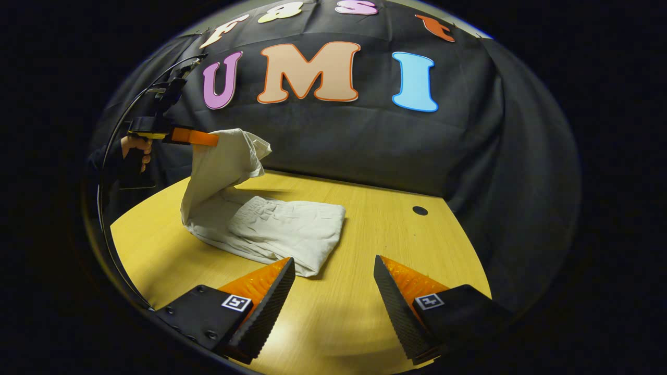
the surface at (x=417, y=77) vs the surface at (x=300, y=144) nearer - the surface at (x=417, y=77)
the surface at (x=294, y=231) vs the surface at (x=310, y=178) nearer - the surface at (x=294, y=231)
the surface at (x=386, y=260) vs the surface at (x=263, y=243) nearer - the surface at (x=386, y=260)
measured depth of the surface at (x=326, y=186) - 24.2 in
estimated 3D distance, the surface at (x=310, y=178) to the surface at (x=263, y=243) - 16.9 in
